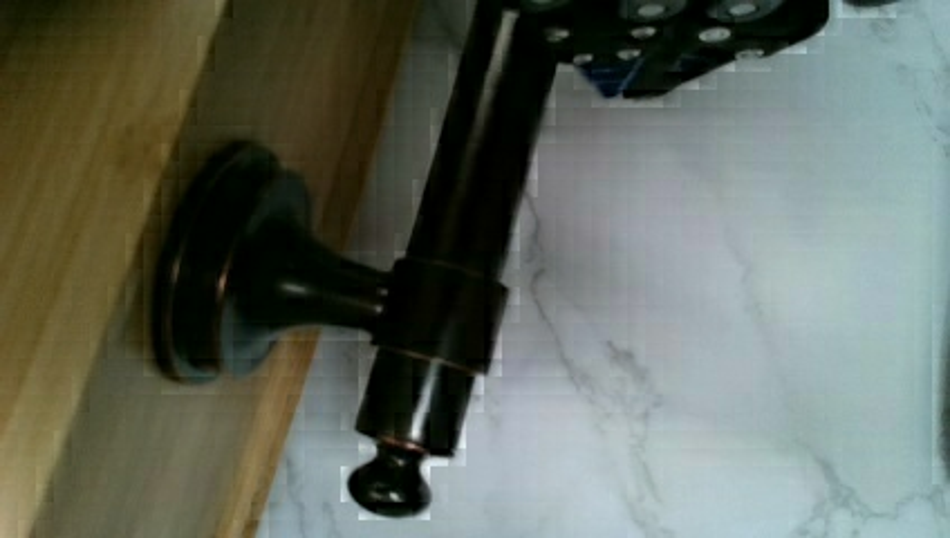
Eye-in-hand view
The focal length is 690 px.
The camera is 9.0in above the countertop.
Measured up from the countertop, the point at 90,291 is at 5.2in.
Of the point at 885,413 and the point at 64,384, the point at 885,413 is lower.
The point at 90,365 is 5.1in above the countertop.
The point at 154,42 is 5.2in above the countertop.
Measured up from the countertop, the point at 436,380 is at 3.8in.
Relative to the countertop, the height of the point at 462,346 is 3.8in.
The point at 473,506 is 0.0in above the countertop.
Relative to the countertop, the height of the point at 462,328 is 3.8in.
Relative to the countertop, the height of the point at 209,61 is 5.1in.
